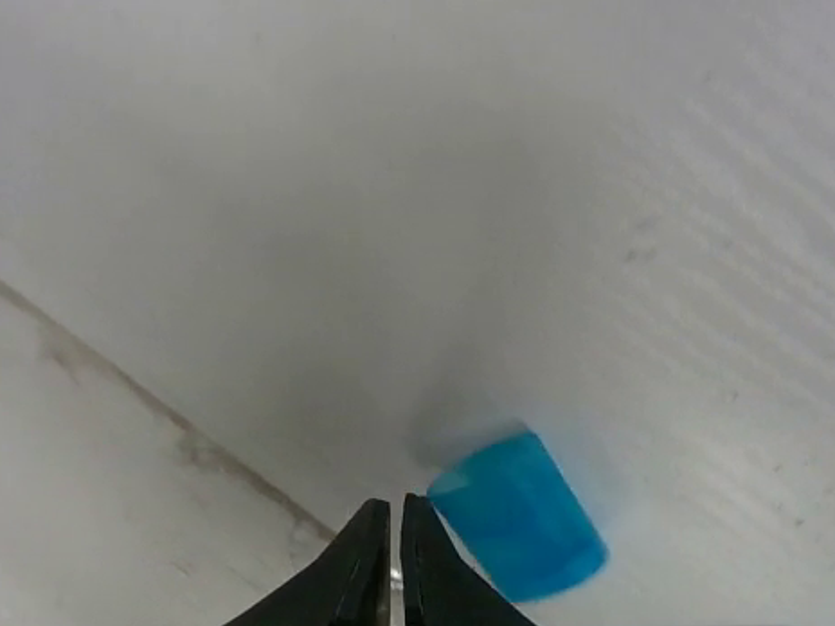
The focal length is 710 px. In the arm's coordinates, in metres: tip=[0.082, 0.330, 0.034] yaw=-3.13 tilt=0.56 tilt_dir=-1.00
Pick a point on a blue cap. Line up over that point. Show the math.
Blue cap: pixel (504, 497)
Spot straight below the gripper: (415, 488)
Gap right in the picture ≈ 0.022 m
Gap up in the picture ≈ 0.007 m
Picture right, in the arm's axes = (cos(yaw), sin(yaw)) = (cos(-3.13), sin(-3.13)) = (-1.000, -0.012)
Picture up, in the arm's axes = (-sin(yaw), cos(yaw)) = (0.012, -1.000)
Move = gap right * picture right + gap up * picture up = 0.022 * (-1.000, -0.012) + 0.007 * (0.012, -1.000) = (-0.022, -0.007) m
Goal = tip + move = (0.082, 0.330) + (-0.022, -0.007) = (0.060, 0.323) m
Distance to move = sqrt((-0.022)^2 + (-0.007)^2) = 0.023 m
Lined up before the move (within 0.02 m)? 0.023 >= 0.02, so no
